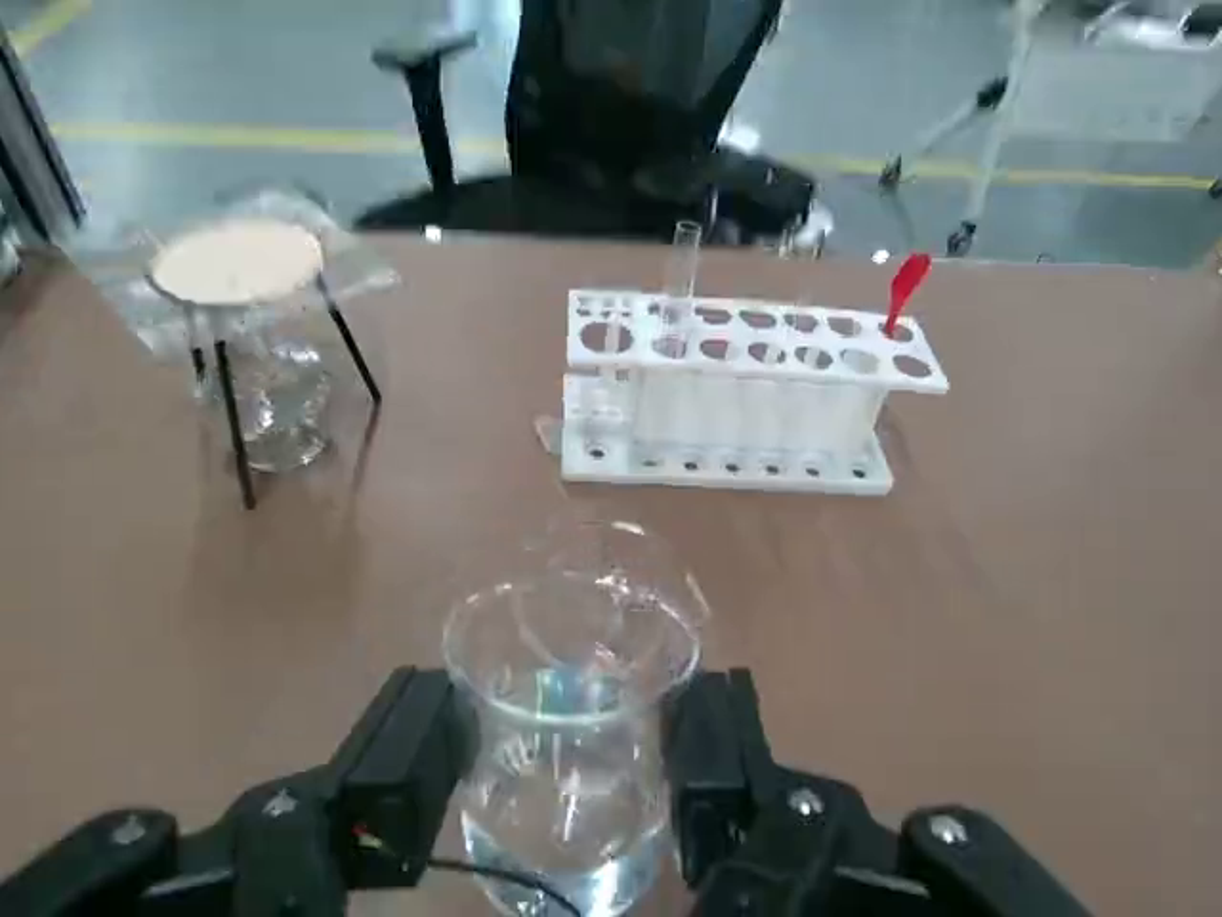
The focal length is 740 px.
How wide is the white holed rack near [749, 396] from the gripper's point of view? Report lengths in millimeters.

Probably around 118mm.

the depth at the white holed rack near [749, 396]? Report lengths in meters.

Its depth is about 0.46m.

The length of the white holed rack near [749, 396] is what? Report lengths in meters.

About 0.21m.

